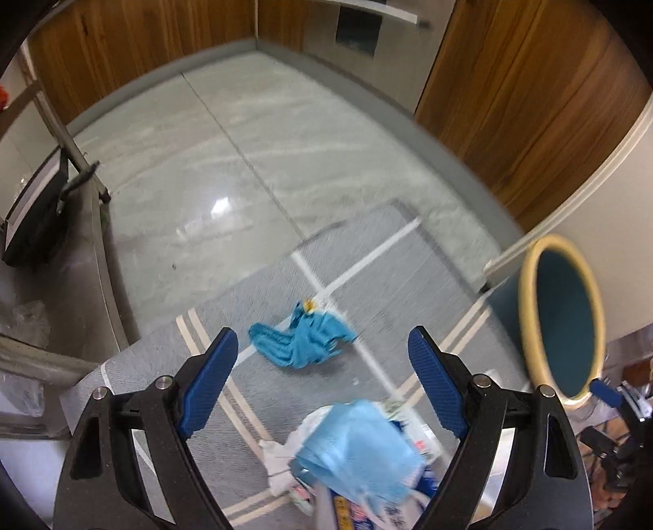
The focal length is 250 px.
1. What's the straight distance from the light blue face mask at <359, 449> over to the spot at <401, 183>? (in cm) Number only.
61.9
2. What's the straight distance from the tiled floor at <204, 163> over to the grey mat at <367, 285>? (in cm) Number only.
58.5
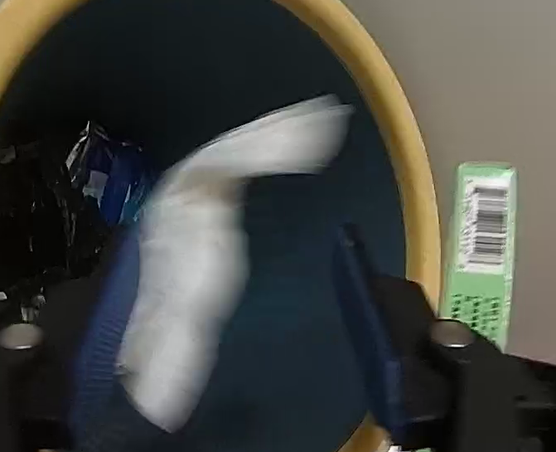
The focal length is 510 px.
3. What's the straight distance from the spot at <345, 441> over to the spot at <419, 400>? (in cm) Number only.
17.7
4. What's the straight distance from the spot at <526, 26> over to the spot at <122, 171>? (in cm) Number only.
28.4
